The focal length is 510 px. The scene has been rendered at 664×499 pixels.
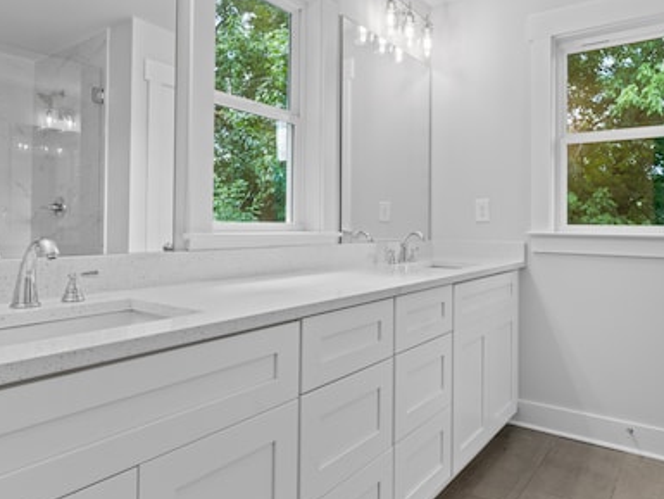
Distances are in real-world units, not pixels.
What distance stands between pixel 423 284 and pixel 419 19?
1831mm

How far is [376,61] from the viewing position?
2545 millimetres

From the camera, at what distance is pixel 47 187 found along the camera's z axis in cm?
133

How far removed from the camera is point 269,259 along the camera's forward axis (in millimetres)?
1993

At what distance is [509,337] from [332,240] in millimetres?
1046

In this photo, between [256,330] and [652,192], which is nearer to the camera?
[256,330]

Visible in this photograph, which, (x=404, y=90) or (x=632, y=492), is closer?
(x=632, y=492)

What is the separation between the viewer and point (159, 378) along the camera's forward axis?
3.11 feet

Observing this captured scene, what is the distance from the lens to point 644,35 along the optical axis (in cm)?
243

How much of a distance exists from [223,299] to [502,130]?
2025mm

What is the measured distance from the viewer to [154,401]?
3.10ft

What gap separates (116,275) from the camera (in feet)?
4.89

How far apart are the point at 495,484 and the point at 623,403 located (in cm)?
83

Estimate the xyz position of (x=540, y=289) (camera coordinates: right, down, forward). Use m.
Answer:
(1.10, 0.20, 2.71)

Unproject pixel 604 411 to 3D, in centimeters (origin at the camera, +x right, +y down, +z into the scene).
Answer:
(133, 79, 256)

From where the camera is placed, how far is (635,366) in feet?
8.09

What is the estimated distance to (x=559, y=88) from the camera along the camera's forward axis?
2669 mm

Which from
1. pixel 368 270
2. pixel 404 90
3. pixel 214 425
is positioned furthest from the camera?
pixel 404 90

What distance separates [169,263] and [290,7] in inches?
49.1

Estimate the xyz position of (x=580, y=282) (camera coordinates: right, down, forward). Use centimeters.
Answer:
(125, 16, 259)

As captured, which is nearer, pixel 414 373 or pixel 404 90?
pixel 414 373

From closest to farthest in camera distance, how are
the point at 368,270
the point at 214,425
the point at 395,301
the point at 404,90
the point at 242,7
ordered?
the point at 214,425, the point at 395,301, the point at 242,7, the point at 368,270, the point at 404,90

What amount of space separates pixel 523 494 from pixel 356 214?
1.34 meters
